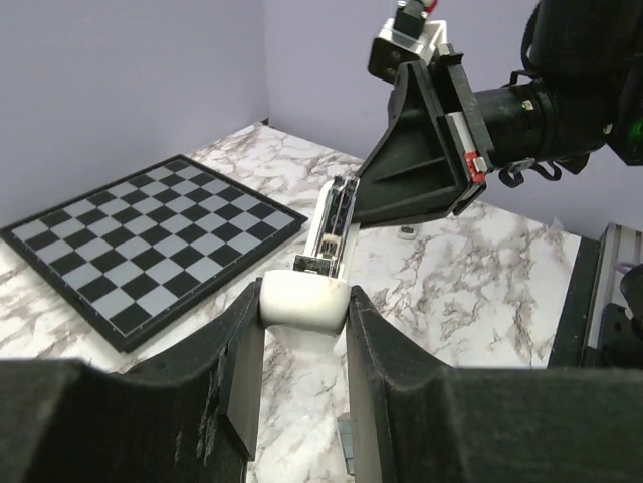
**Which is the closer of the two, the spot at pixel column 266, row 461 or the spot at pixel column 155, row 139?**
the spot at pixel column 266, row 461

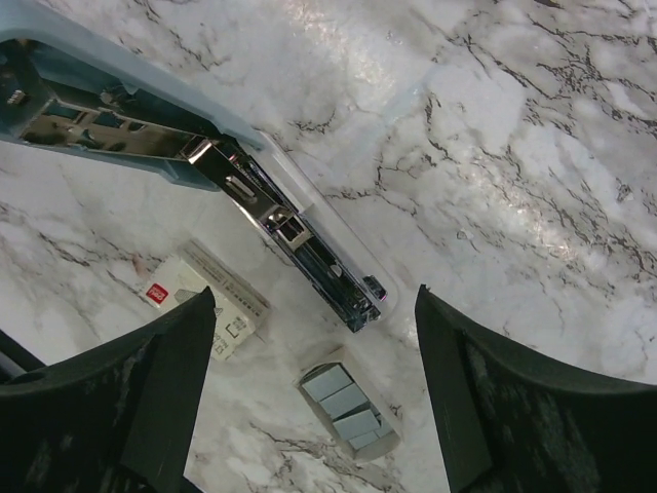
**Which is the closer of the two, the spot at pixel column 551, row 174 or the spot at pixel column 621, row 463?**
the spot at pixel column 621, row 463

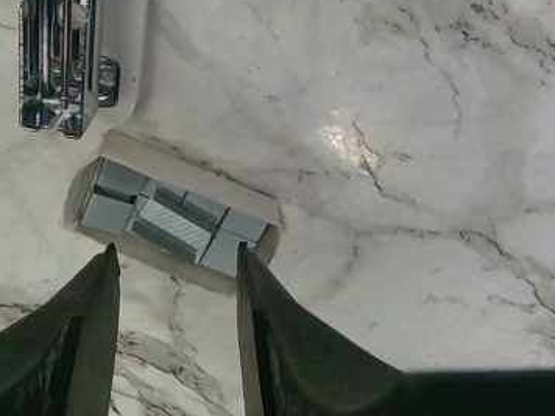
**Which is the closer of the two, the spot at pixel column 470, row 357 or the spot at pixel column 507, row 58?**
the spot at pixel column 507, row 58

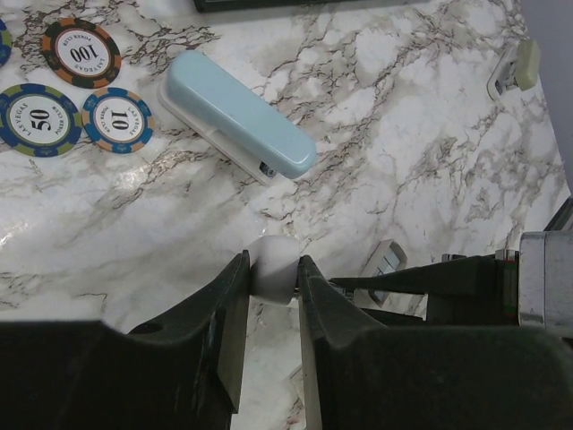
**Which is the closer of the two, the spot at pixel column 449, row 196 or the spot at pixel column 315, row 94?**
the spot at pixel column 315, row 94

